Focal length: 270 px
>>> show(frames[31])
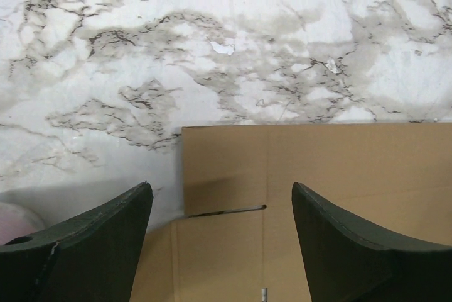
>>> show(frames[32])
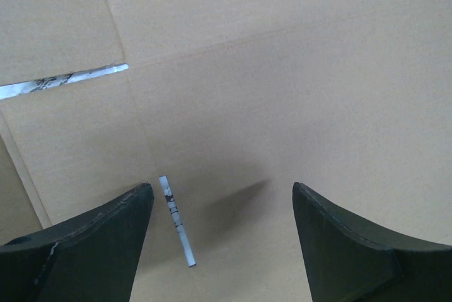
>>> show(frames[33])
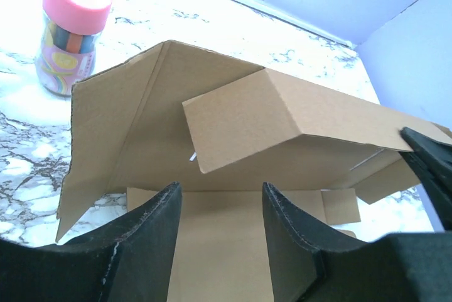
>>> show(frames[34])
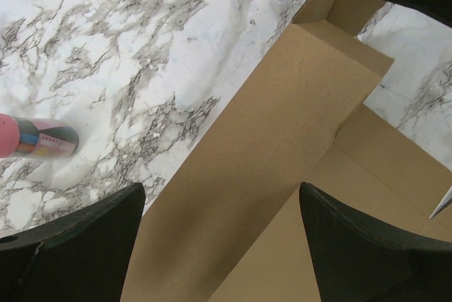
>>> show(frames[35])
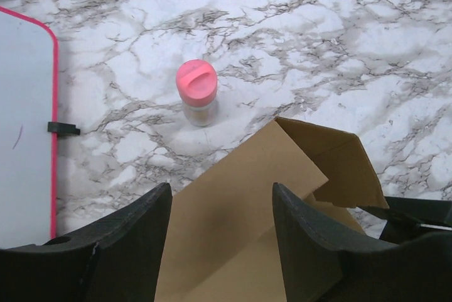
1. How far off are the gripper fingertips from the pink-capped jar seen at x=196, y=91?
5.8in
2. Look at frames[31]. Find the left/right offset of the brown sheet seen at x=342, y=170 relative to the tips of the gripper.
right: 3.7in
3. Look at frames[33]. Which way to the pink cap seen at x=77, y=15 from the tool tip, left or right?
left
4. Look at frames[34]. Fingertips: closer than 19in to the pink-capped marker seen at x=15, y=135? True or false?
true
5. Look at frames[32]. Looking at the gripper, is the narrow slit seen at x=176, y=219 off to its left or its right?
left
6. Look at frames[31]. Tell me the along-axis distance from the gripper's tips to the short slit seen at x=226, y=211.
0.4in
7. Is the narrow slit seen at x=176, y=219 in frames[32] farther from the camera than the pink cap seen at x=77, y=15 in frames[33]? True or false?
false
